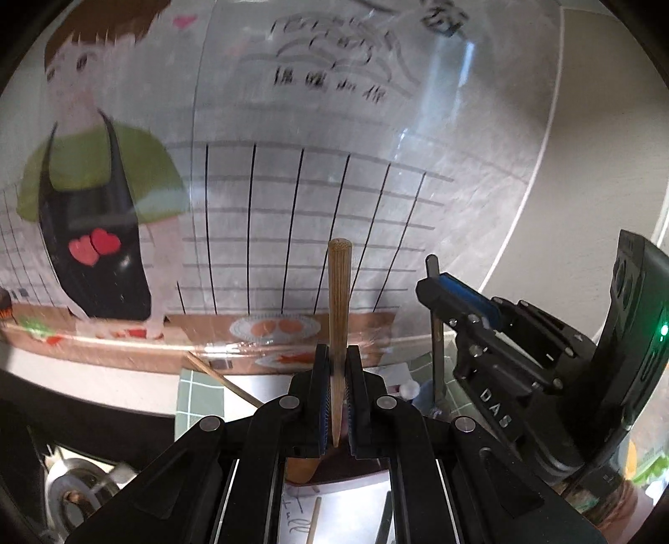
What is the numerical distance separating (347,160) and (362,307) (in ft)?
0.613

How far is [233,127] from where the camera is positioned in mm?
166

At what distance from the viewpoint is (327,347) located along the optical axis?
0.380 ft

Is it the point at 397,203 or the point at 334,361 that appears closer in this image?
the point at 334,361

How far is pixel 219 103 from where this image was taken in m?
0.150

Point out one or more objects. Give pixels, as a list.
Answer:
- upright wooden chopstick (339, 301)

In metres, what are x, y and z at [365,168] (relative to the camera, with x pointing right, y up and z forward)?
(0.027, 0.103, 0.217)

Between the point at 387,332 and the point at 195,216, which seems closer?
the point at 195,216

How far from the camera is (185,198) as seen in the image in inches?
7.54

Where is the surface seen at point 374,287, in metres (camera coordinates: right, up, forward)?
(0.048, -0.006, 0.313)

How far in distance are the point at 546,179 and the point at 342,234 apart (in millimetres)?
289

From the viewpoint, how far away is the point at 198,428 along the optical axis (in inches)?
2.42

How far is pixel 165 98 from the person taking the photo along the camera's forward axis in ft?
0.428

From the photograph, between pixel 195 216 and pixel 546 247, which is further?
pixel 546 247

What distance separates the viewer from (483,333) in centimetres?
11.5

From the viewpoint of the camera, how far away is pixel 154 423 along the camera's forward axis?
24.1cm

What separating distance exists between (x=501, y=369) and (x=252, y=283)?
0.242 metres

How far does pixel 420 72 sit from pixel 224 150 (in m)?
0.184
